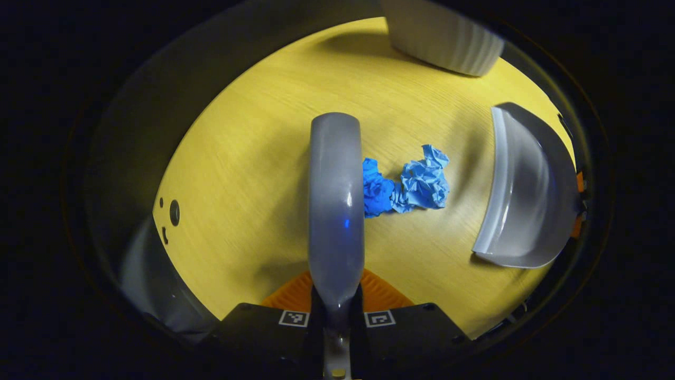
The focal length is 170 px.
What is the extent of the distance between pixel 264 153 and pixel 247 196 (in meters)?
0.059

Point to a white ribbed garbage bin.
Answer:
[441, 33]

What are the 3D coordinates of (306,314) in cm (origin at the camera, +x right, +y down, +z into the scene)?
(-1.6, 7.3, 6.4)

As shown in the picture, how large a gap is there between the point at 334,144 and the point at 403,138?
0.079 m

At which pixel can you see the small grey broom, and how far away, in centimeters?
(336, 200), 10.2 centimeters

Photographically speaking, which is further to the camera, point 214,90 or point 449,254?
point 214,90

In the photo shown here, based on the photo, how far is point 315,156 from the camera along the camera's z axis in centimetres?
11.2

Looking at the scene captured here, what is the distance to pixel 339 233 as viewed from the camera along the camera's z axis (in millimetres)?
98

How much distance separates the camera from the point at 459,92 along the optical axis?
144 mm

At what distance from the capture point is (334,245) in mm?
96

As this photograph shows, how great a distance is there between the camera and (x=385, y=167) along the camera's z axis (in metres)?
0.150

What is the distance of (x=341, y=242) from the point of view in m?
0.097

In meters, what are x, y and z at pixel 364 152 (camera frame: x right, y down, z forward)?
(0.026, -0.041, 0.156)

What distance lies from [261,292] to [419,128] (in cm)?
27.5

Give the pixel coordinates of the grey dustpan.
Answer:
(528,190)

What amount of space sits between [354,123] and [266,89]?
0.601ft

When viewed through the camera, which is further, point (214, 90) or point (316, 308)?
point (214, 90)

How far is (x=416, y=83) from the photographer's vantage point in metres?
0.157

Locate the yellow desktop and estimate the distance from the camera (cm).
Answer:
(253, 158), 18.0 cm

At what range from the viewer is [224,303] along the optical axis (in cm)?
16.2
